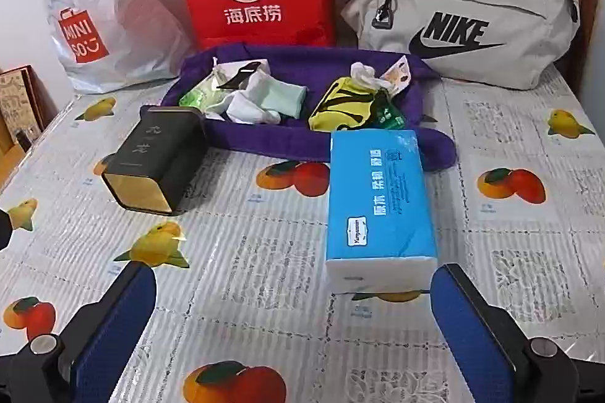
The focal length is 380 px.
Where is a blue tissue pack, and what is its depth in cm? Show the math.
Location: (380, 229)
Edge pixels: (328, 211), (429, 209)
Size in pixels = sqrt((429 - 328)^2 + (211 - 209)^2) = 101 px
Actual size: about 8.4 cm
Depth = focal length * actual size / size in pixels = 380 * 8.4 / 101 = 31.6 cm
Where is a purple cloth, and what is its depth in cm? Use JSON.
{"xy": [315, 67], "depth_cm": 58.3}
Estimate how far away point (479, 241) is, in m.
0.33
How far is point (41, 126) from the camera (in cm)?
88.2
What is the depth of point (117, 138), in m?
0.53
